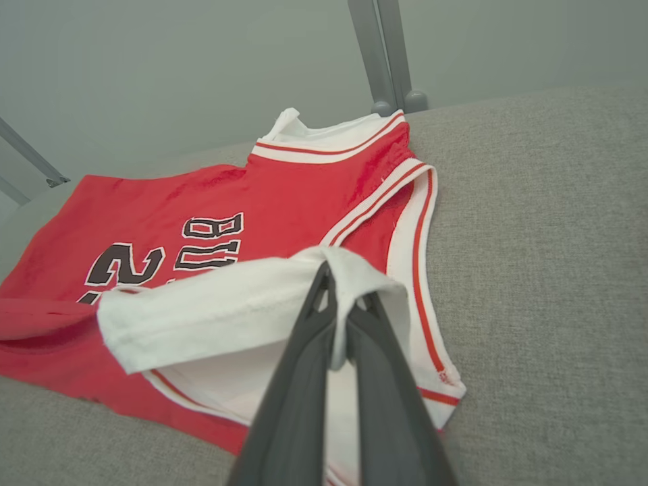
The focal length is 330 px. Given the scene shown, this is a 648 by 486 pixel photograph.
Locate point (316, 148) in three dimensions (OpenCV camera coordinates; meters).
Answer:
(-0.006, -0.082, 0.288)

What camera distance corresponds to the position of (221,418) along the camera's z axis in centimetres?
17.0

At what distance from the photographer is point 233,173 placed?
315 millimetres

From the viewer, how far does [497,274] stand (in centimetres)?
17.2

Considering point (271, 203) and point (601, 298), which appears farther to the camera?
point (271, 203)

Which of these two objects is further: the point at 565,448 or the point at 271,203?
the point at 271,203

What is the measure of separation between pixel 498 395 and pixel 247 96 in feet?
2.12

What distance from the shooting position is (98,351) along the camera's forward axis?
0.22 metres

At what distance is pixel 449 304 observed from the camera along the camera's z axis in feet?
0.56

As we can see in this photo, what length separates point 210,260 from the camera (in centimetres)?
24.5

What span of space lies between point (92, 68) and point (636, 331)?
0.86 meters

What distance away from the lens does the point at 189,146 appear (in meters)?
0.75

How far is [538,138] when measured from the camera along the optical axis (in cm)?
23.0

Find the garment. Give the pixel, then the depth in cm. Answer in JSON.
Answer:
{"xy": [168, 223], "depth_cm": 29.5}

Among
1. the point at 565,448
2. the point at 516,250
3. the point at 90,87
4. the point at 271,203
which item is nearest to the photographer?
the point at 565,448

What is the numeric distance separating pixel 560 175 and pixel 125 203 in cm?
37.6

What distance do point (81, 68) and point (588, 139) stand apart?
2.719 feet

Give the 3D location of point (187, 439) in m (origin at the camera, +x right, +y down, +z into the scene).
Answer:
(-0.071, 0.102, 0.173)
